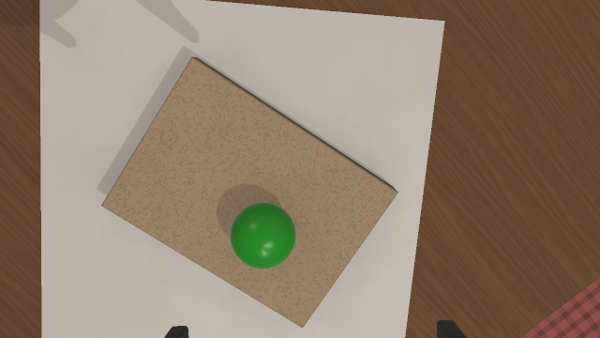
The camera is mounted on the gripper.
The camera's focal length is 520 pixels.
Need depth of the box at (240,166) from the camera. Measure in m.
0.354m
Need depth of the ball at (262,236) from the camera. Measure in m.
0.319m
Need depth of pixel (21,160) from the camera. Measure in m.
0.376m
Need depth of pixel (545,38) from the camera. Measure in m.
0.366m
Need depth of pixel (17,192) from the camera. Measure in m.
0.380m
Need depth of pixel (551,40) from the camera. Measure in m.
0.366m
